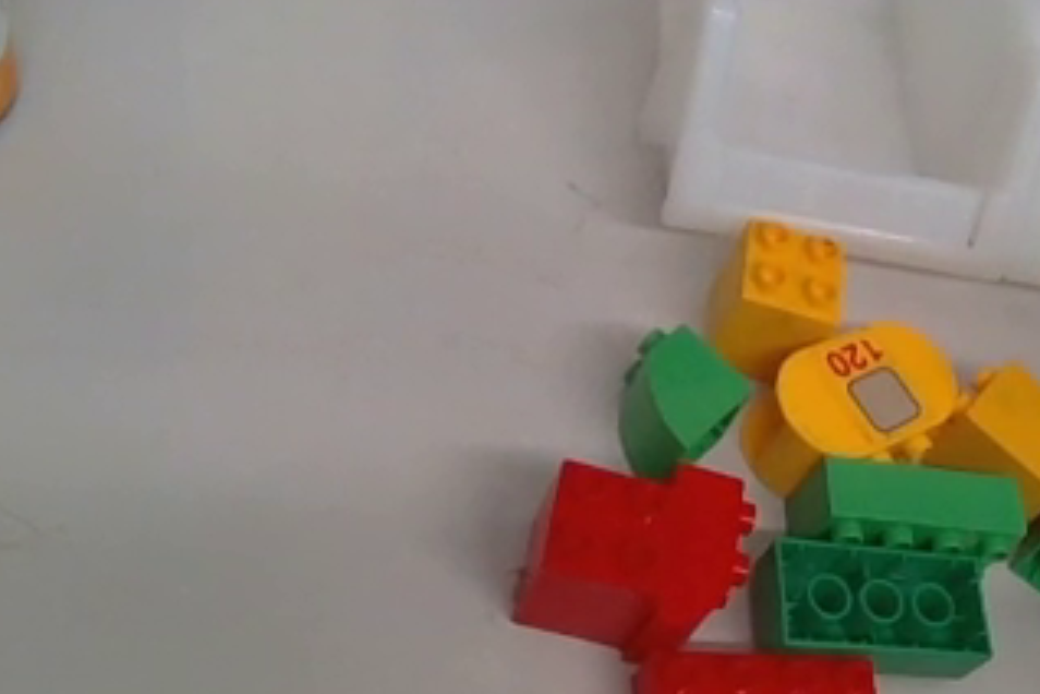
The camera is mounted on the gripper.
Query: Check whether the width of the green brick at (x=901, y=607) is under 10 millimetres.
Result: no
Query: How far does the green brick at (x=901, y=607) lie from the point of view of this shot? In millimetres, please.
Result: Looks like 361 millimetres.
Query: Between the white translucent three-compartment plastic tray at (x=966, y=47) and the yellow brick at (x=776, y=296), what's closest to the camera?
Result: The yellow brick is the nearer one.
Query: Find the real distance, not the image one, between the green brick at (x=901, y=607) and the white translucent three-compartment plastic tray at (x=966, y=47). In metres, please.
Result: Close to 0.213 metres.
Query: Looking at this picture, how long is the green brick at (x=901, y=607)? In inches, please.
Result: I'd say 2.7 inches.
